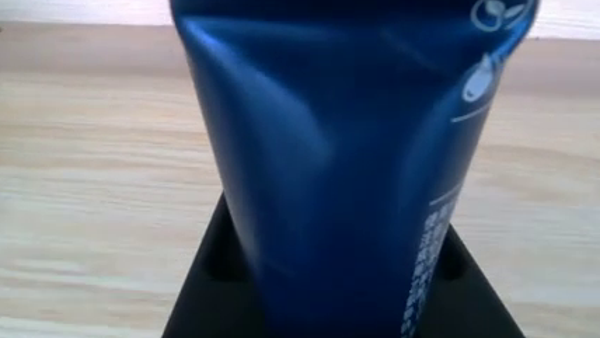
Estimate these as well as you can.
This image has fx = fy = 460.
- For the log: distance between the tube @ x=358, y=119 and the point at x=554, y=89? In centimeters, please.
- 44.9 cm
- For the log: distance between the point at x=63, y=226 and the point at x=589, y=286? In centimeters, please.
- 31.6 cm
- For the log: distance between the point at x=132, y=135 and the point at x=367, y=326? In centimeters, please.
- 33.6 cm
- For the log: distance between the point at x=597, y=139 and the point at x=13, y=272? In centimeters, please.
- 42.4 cm
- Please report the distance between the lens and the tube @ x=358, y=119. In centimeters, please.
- 4.7 cm
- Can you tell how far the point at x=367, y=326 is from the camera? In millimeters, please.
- 65 mm
